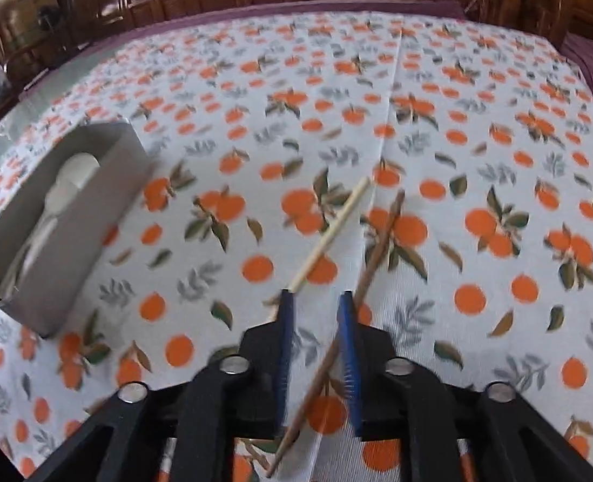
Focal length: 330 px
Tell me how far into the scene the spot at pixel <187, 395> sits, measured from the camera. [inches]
2.6 in
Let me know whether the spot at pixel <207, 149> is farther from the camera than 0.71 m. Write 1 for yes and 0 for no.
0
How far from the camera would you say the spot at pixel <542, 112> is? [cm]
28.1 cm
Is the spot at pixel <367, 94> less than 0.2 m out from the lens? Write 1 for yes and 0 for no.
0
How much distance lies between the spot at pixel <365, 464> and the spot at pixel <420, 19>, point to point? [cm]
65.6 cm
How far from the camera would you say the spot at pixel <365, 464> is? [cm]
13.9 cm
